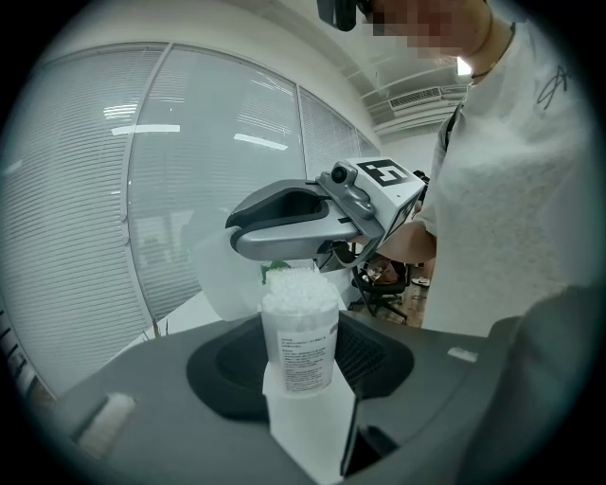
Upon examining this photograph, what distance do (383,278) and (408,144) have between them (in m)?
2.804

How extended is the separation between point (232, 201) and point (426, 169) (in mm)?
3211

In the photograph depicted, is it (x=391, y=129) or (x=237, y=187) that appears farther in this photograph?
(x=391, y=129)

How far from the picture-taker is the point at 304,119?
96.8cm

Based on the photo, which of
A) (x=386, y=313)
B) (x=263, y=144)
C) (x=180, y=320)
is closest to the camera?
(x=180, y=320)

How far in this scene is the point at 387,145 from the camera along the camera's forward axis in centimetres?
237.8

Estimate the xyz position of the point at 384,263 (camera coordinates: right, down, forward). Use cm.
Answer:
(84.4, 23.2, 134.4)

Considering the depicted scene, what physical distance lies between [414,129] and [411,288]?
306.4 centimetres

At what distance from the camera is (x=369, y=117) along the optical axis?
199.4cm

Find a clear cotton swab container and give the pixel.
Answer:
[300,332]

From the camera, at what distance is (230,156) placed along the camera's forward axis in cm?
64.2

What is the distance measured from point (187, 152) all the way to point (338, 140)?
1.378 metres

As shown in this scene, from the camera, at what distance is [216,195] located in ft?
2.037

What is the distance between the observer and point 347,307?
1533 millimetres

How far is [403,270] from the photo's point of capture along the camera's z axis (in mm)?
1313

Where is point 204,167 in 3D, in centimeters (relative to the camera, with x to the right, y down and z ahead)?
(-47.2, -35.9, 56.7)

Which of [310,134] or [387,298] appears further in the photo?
[387,298]

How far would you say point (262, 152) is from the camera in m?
0.762
